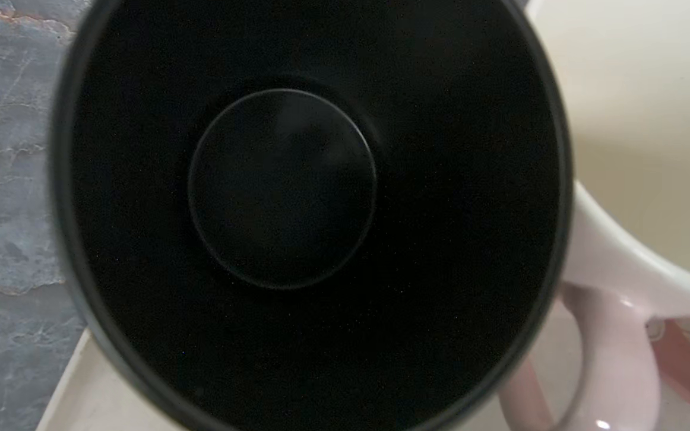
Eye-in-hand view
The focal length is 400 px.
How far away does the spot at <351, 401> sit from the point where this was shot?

The spot at <351, 401> sits about 7.3 cm away.

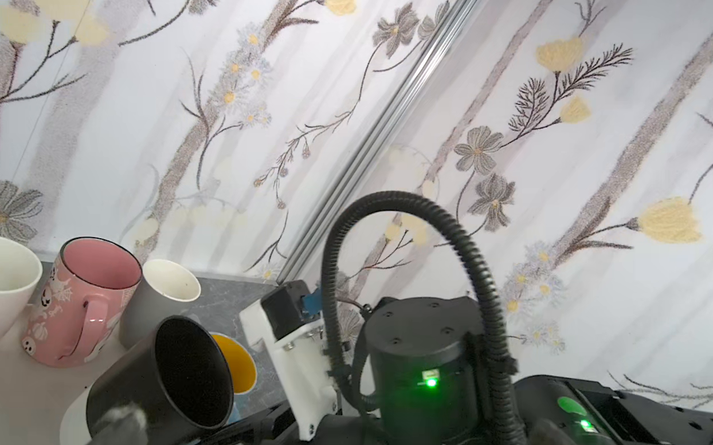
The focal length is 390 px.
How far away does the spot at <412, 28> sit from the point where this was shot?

The spot at <412, 28> sits about 83.6 cm away.

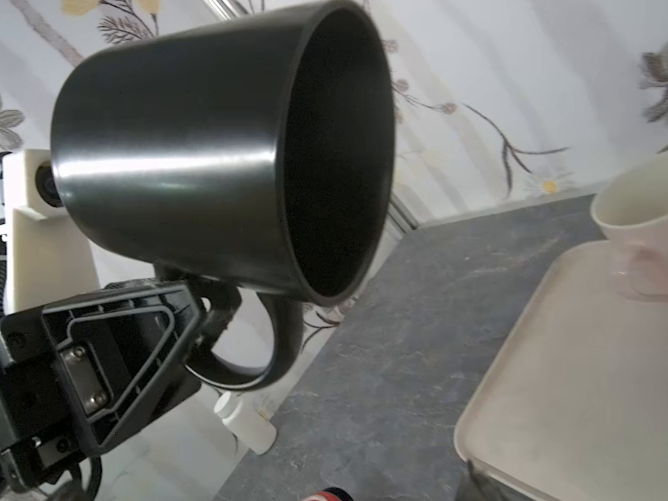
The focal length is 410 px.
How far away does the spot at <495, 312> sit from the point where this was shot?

The spot at <495, 312> sits about 54.6 cm away.

